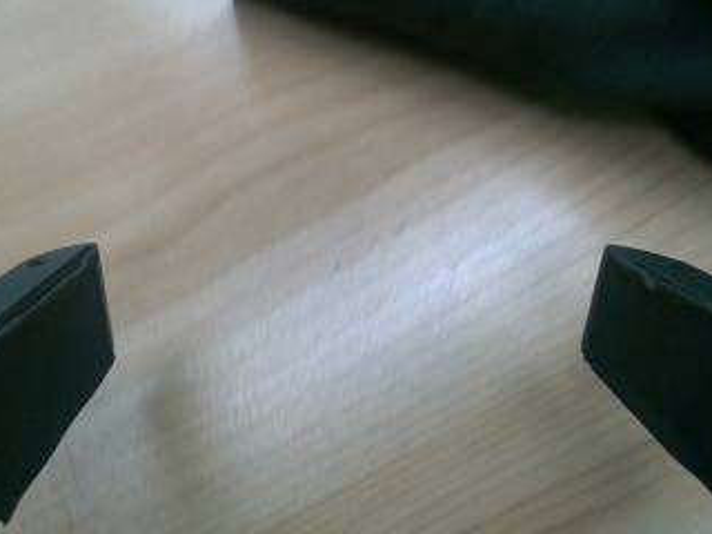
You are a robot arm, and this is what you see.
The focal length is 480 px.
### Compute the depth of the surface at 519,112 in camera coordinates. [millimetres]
145

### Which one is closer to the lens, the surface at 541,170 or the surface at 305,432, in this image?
surface at 305,432

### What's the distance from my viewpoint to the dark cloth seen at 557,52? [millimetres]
133

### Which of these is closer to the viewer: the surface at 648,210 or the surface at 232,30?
surface at 648,210

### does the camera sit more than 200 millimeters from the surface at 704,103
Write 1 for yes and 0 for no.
0

